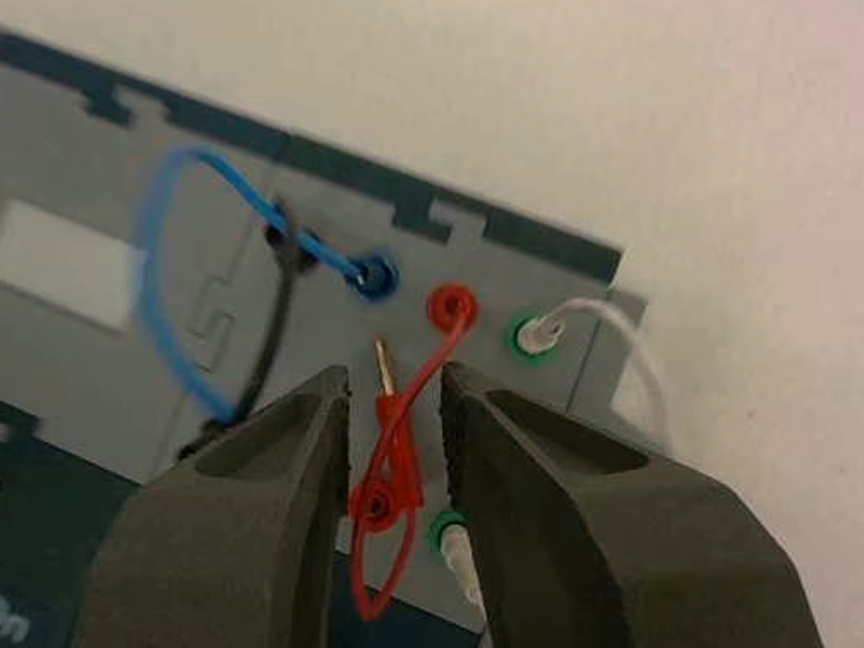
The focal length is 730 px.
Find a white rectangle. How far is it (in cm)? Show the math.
Location: (54, 259)
Edge pixels: (48, 303), (80, 225)
Span in the image = sqrt((80 - 48)^2 + (303 - 225)^2) = 84 px
True span: about 2.5 cm
Distance from the camera = focal length * true span / span in the image = 730 * 2.5 / 84 = 21.7 cm
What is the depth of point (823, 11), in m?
0.28
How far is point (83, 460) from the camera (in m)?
0.21
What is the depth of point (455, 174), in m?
0.29
